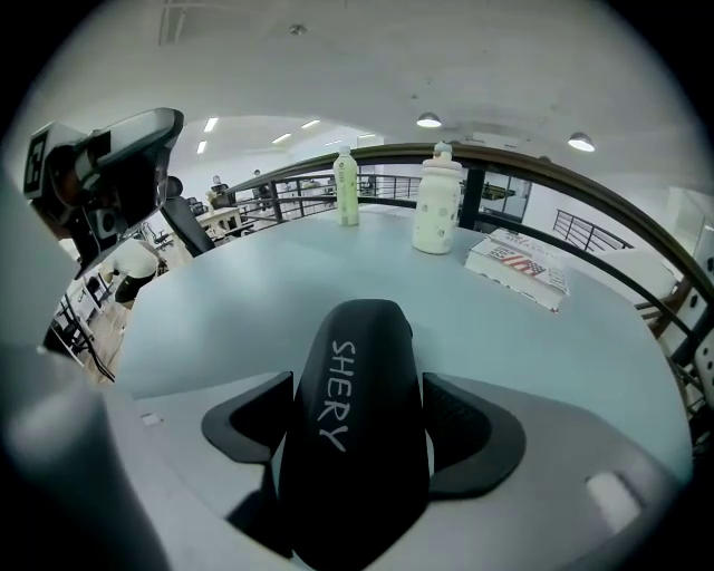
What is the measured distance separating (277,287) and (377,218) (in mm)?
452

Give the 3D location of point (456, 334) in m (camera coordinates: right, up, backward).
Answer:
(0.107, -0.047, -0.161)

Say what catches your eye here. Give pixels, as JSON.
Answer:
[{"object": "case", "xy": [354, 386]}]

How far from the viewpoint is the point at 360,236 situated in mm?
402

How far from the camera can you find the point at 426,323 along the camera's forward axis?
0.575 ft

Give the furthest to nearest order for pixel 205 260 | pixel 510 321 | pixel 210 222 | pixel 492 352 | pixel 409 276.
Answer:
pixel 210 222, pixel 205 260, pixel 409 276, pixel 510 321, pixel 492 352

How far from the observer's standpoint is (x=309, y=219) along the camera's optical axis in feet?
1.964

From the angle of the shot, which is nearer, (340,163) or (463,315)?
(463,315)

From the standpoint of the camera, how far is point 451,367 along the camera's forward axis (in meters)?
0.132

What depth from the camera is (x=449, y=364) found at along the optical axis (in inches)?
5.31

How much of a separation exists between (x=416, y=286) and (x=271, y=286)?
8.65 inches

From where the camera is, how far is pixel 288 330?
177 millimetres

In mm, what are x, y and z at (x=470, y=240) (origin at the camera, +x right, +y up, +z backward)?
(298, 129, -381)

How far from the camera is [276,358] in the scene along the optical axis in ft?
0.484

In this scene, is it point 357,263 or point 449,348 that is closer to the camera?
point 449,348

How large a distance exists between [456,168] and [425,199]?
0.074 meters

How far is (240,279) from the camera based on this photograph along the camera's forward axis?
273mm

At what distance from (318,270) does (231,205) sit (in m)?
2.841
